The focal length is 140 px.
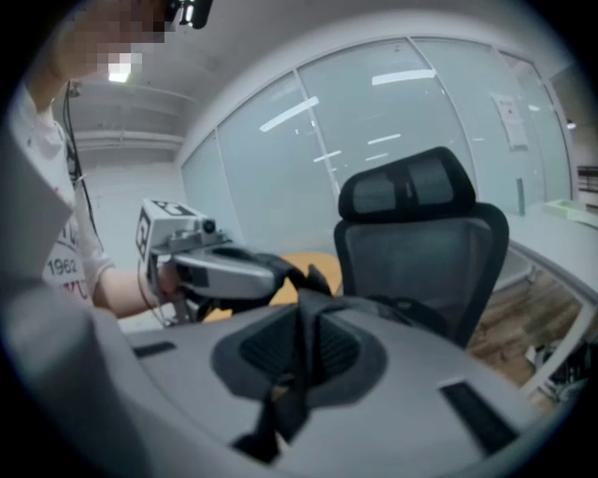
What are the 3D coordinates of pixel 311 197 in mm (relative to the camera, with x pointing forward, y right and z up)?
(1063, 76, 301)

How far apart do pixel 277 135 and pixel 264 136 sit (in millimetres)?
138

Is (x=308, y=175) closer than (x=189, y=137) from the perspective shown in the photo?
Yes

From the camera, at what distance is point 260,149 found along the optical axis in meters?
1.12

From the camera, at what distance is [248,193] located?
1.28 m

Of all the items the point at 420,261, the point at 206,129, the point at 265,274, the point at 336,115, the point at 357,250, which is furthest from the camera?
the point at 206,129

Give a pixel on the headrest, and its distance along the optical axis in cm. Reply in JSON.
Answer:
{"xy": [406, 191], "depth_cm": 31.3}

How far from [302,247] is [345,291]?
2.397 ft

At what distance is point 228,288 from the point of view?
0.12 meters

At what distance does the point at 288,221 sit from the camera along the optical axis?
3.916 ft

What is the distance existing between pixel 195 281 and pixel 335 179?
3.355ft

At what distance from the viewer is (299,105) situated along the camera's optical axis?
0.89 metres

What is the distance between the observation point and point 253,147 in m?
1.14

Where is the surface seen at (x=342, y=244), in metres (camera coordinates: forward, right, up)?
(0.526, 0.155, -0.029)

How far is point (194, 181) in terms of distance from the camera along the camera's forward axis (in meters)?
1.61

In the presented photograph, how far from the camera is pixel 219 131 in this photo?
1.25 metres

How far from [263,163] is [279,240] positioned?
0.71 meters

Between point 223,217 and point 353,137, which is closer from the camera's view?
point 353,137
